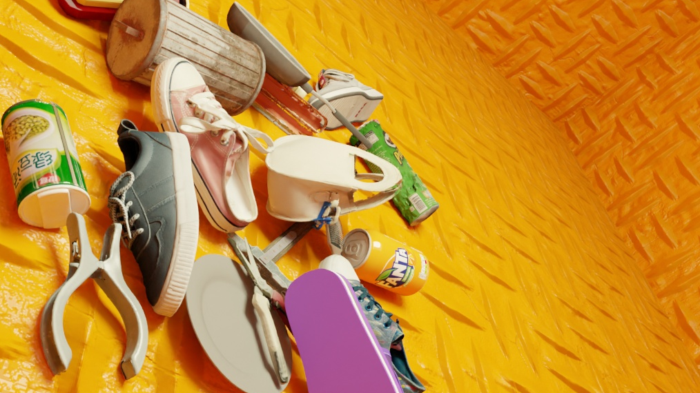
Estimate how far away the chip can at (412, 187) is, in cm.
126.6
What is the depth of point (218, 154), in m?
0.76
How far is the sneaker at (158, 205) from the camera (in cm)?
69.2
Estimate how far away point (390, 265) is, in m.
0.96
